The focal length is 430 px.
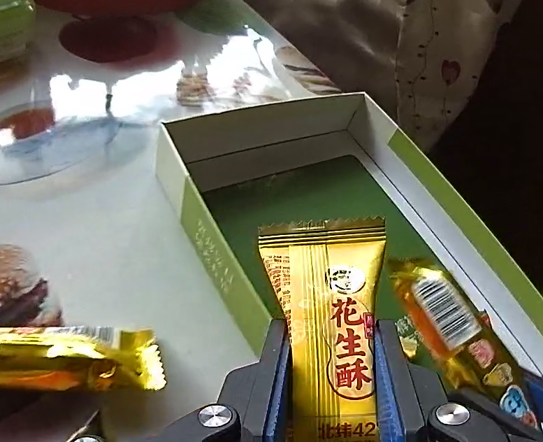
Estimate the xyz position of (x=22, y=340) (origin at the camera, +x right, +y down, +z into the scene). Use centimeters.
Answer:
(-9.5, 4.4, 13.8)

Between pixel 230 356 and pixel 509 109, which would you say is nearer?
pixel 230 356

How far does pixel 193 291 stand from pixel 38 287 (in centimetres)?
7.5

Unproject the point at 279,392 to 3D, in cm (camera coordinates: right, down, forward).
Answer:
(0.1, 3.7, 8.8)

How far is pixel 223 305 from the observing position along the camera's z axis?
0.199m

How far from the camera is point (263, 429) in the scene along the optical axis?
0.248 ft

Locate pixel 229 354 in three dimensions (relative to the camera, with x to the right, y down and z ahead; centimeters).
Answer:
(-2.0, 5.9, 18.6)

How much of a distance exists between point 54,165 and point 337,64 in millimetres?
463

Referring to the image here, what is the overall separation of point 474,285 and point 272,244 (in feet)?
0.564

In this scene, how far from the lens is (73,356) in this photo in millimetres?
140

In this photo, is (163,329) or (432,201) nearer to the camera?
(163,329)

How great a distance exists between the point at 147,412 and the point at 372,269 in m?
0.111

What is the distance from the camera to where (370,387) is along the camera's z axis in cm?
10.1

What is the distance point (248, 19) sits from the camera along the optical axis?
1.251ft

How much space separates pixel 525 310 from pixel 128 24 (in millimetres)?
362

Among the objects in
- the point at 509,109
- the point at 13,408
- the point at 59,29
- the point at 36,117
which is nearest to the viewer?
the point at 13,408

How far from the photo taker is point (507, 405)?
0.134 metres

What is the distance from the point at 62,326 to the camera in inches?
6.67

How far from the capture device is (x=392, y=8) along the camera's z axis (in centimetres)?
54.8

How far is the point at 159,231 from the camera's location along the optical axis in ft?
0.703

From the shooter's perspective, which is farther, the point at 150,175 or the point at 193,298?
the point at 150,175

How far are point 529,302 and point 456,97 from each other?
0.492 m

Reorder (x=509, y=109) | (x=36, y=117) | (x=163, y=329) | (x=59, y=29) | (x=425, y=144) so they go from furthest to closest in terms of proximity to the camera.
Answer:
(x=509, y=109) > (x=425, y=144) > (x=59, y=29) > (x=36, y=117) > (x=163, y=329)
